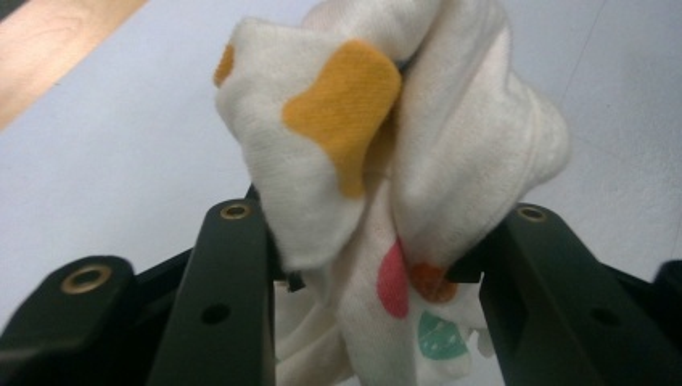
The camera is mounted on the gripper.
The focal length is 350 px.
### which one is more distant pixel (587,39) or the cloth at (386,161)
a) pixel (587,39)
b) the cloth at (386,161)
a) pixel (587,39)

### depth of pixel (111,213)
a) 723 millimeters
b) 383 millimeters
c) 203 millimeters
c) 203 millimeters

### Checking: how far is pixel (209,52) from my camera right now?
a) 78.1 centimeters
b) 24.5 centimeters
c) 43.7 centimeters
b) 24.5 centimeters

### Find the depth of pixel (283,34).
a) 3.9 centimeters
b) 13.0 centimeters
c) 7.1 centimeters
c) 7.1 centimeters

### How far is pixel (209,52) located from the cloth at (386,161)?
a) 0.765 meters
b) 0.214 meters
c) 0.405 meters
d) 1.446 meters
b) 0.214 meters

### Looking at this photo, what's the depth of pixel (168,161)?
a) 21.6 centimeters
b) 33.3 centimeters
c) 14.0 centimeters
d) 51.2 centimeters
a) 21.6 centimeters

